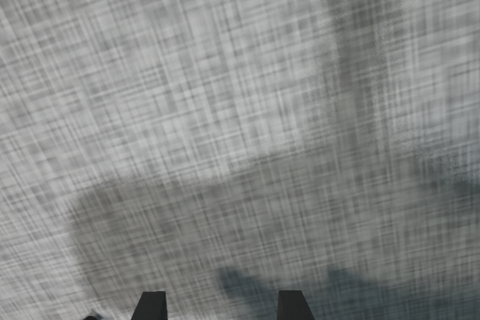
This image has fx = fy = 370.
> Does the extended centerline of the gripper come within 40 mm of the surface at (472,136)? (yes/no)
No
> Give the lateral move that would center the gripper on the surface at (293,240). Use millimeters.
Right by 28 mm
> Check: the surface at (175,261) lies to the left of the end effector? (yes/no)
Yes
> what's the forward distance to the surface at (175,261) from the fingertips along the tool axis
Use millimeters.
About 30 mm
> How far ahead along the tool axis is the surface at (472,136) from the TCP? Use millimeters.
About 27 mm
> Along the approach vector, what's the offset from the TCP to the surface at (293,240)? Use millimeters.
About 29 mm
> In the wrist cam, what up/down offset separates the end effector's pointing axis from the surface at (293,240)? Use millimeters.
Up by 7 mm
